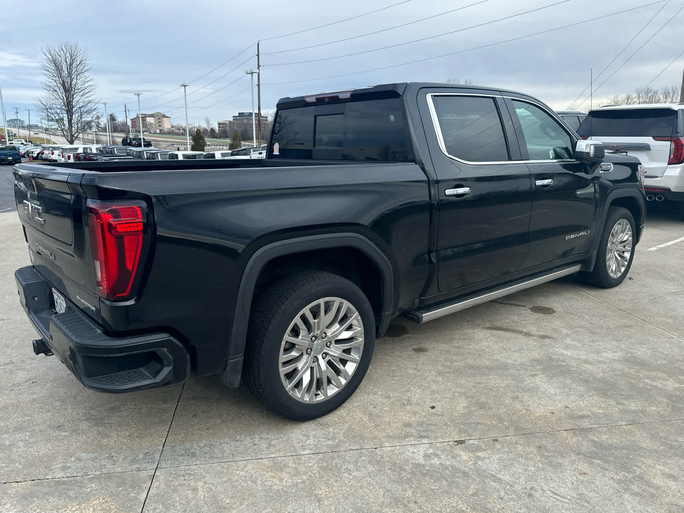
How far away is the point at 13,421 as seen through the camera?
312cm

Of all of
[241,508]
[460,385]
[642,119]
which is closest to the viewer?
[241,508]

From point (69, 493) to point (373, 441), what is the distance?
1484 millimetres

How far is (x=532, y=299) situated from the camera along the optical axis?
17.9 feet

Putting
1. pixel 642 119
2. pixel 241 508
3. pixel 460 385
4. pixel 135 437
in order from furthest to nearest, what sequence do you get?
pixel 642 119, pixel 460 385, pixel 135 437, pixel 241 508

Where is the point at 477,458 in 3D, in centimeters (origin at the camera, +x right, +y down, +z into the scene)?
(68, 102, 279)

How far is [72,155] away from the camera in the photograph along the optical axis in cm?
2637

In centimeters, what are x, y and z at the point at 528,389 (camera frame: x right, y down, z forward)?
(119, 85, 353)

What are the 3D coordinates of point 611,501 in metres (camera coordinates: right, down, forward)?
(1.20, 1.09, 2.48)

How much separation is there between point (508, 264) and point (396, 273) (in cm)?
126

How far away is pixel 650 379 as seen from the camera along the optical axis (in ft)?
12.1

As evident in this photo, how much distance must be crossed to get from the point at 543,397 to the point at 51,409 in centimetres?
298

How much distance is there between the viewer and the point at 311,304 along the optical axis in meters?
2.93

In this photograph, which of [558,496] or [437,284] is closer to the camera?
[558,496]

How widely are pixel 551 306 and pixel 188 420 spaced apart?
3.53 meters

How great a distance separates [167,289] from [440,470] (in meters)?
1.56

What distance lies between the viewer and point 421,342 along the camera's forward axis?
170 inches

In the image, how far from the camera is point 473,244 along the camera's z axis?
3839 millimetres

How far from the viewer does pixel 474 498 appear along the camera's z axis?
2492 millimetres

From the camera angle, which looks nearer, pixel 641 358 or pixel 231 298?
pixel 231 298

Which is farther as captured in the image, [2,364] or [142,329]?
[2,364]

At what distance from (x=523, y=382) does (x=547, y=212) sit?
4.89ft

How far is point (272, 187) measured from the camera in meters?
2.75
